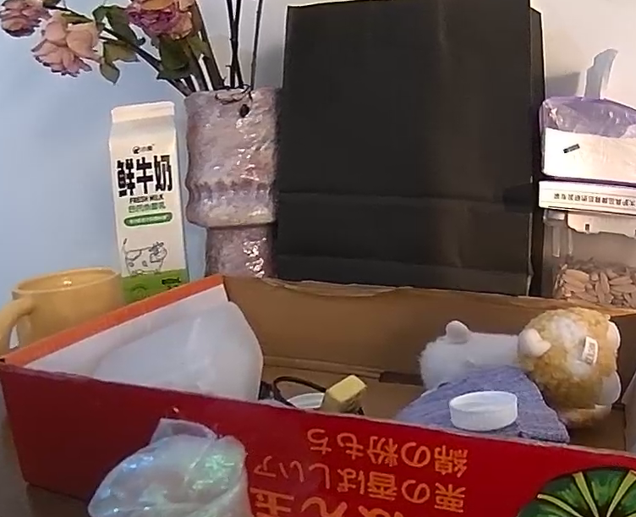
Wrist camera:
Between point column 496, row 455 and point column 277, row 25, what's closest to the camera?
point column 496, row 455
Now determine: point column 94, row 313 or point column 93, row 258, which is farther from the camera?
point column 93, row 258
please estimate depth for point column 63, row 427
around 27.7 centimetres
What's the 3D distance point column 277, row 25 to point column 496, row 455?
around 65.2 centimetres
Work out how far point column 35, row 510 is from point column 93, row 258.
around 68.8 centimetres
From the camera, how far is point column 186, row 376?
around 28.5 centimetres
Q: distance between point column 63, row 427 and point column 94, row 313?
around 21.0 centimetres
